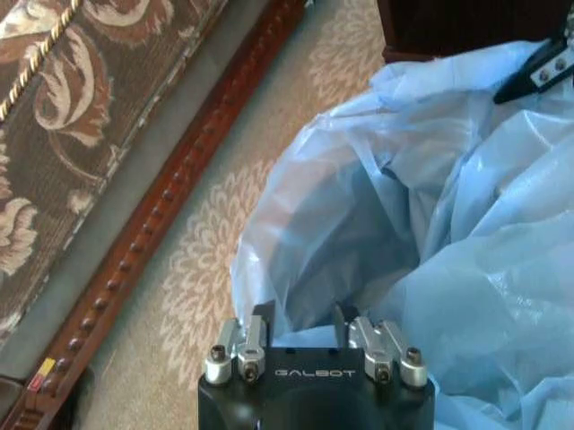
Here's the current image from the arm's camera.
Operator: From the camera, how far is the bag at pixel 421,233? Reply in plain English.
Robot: The bag at pixel 421,233 sits 25.3 cm from the camera.
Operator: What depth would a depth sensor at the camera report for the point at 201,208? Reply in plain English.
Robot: Looking through the camera, the point at 201,208 is about 84.0 cm away.
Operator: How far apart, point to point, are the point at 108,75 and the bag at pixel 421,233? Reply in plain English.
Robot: The straight-line distance between the point at 108,75 and the bag at pixel 421,233 is 55.0 cm.
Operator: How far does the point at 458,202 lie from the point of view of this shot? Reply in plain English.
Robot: From the viewpoint of this photo, the point at 458,202 is 22.0 cm away.
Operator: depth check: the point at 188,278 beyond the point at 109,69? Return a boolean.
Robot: true
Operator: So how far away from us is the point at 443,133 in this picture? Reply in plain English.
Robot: The point at 443,133 has a depth from the camera of 23.3 cm.
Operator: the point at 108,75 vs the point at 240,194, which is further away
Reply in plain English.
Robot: Of the point at 108,75 and the point at 240,194, the more distant from the viewpoint is the point at 240,194.
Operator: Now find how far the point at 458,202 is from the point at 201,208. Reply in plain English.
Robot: A straight line from the point at 201,208 to the point at 458,202 would be 72.9 cm long.
